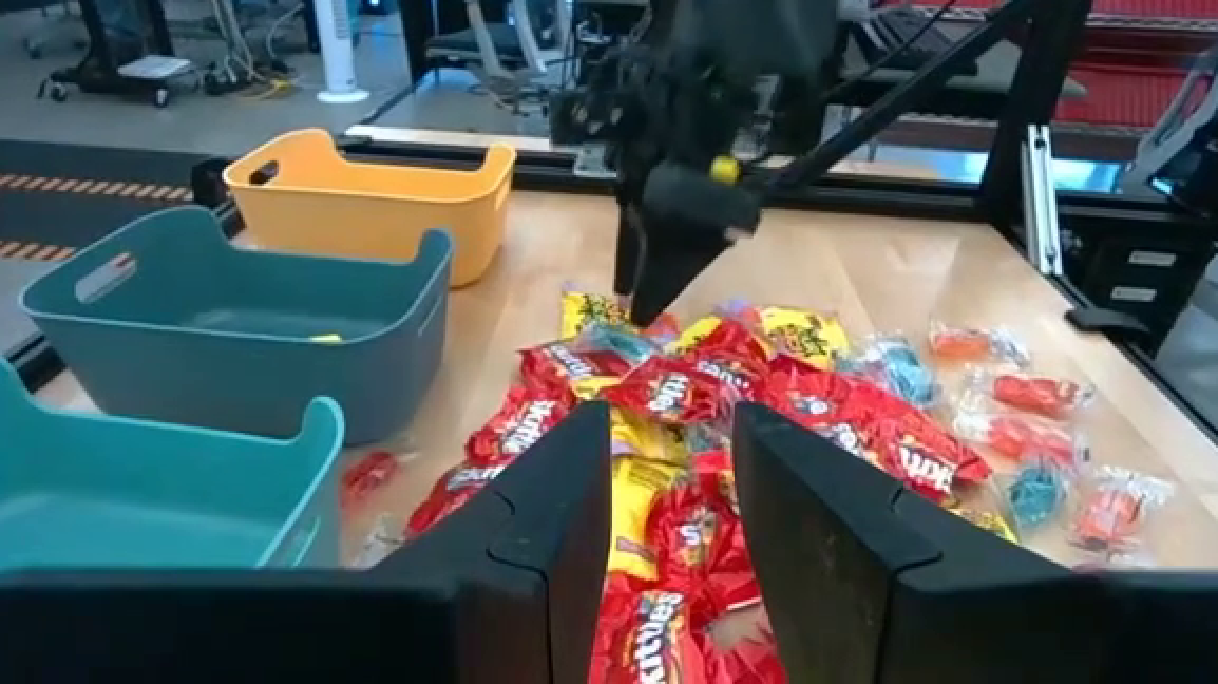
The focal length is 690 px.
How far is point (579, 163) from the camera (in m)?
0.720
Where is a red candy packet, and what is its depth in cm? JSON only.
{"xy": [535, 408], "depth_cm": 38.5}
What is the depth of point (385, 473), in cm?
36.0
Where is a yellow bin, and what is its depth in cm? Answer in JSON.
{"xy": [328, 205], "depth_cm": 48.6}
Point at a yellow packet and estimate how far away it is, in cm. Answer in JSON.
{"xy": [642, 476], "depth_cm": 35.6}
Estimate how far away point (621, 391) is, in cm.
39.3
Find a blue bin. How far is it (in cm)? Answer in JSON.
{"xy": [74, 490], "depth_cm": 32.4}
